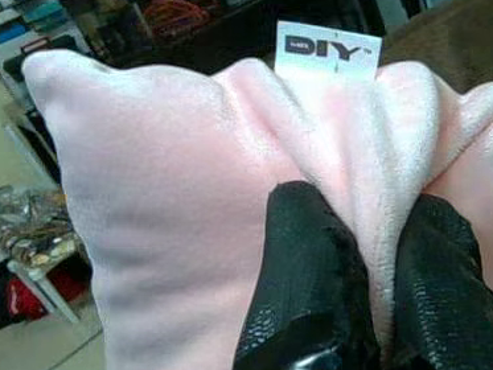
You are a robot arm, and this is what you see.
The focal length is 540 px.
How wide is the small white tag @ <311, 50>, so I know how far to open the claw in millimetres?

Around 11 millimeters

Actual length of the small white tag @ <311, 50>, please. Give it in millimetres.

Around 24 millimeters

